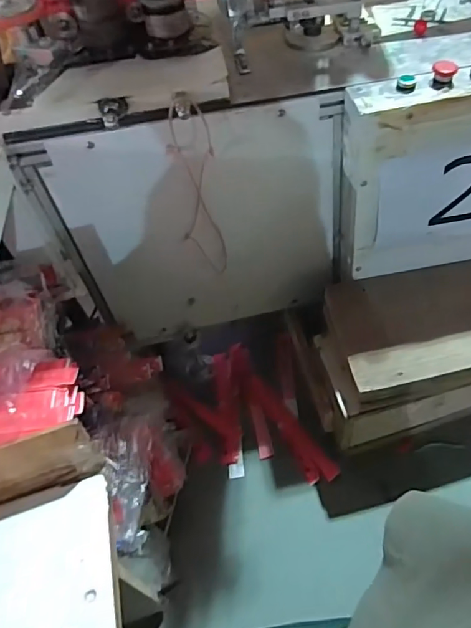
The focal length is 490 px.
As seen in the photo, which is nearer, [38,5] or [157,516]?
[38,5]

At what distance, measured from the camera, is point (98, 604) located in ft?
1.53

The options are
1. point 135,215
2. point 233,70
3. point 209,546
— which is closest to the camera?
point 233,70

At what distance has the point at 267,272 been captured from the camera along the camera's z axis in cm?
100.2

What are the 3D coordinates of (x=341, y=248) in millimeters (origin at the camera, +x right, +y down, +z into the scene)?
(219, -135, 983)

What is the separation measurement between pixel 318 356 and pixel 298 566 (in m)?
0.36

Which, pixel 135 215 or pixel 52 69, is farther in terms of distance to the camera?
pixel 135 215

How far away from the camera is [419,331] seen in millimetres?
909

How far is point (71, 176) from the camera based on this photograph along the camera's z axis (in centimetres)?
77.7

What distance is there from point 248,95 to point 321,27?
0.730 ft

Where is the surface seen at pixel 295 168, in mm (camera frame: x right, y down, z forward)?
(105, -253, 827)

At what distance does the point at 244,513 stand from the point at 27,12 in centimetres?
91.2

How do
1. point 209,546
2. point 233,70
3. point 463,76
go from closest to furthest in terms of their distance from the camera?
1. point 463,76
2. point 233,70
3. point 209,546

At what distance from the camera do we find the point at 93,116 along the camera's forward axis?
69.6cm

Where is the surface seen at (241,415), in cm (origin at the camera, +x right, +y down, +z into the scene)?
(1.8, 21.1, 108.6)

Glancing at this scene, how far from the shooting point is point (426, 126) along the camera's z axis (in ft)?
2.31

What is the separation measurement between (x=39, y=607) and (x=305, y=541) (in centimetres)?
55.3

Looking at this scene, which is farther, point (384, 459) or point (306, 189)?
point (384, 459)

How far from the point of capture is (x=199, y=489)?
40.46 inches

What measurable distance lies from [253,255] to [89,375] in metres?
0.37

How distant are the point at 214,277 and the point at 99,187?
273 millimetres

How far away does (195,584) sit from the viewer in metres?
0.92

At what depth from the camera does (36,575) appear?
0.49 m
